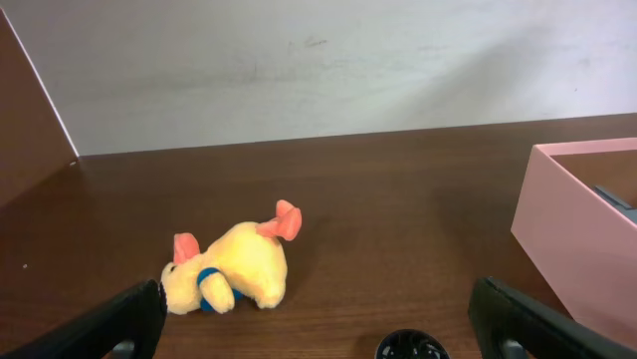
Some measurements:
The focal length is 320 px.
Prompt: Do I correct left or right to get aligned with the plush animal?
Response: left

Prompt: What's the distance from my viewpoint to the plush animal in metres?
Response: 0.283

